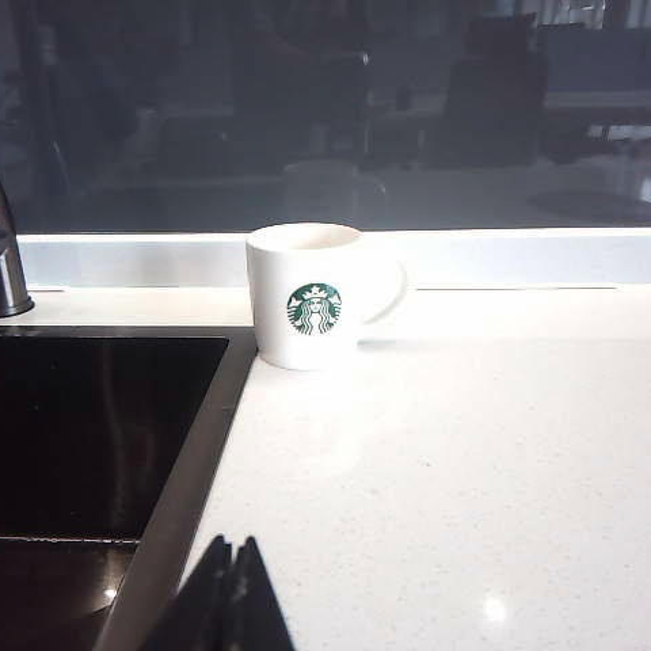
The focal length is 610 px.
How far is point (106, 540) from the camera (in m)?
0.57
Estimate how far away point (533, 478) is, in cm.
32.1
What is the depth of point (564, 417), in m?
0.37
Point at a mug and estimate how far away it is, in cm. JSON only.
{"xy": [309, 270], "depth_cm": 41.5}
